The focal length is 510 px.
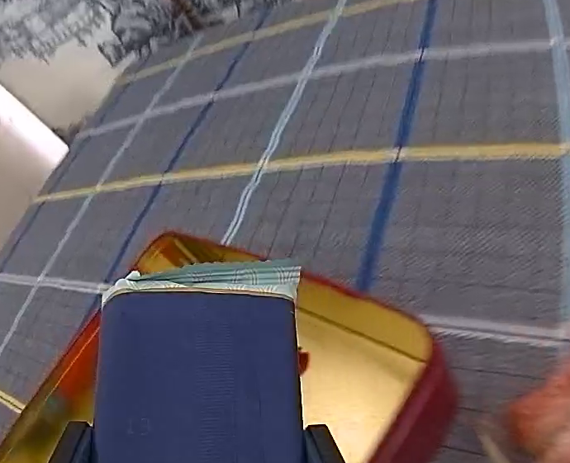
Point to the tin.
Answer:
[400, 355]

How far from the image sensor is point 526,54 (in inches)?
11.87

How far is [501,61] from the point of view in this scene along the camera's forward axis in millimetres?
309

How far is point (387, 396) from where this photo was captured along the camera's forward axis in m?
0.20

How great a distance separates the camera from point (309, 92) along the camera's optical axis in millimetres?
390

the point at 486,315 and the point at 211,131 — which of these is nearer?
the point at 486,315

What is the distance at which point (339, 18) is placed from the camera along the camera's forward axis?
45.7 cm

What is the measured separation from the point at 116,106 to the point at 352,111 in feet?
1.20

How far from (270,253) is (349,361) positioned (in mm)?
91

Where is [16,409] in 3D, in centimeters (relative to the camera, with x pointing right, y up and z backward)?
(-19.0, -12.5, -30.9)

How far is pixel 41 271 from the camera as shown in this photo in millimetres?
419

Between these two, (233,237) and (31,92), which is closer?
(233,237)

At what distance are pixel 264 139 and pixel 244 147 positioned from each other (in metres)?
0.02

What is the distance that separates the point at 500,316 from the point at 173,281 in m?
0.14

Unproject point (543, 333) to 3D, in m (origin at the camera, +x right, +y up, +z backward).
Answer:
(0.108, -0.037, -0.187)

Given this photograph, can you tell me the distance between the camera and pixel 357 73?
37.7 cm

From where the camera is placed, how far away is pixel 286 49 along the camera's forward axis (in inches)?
18.24

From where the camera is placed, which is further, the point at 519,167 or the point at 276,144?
the point at 276,144
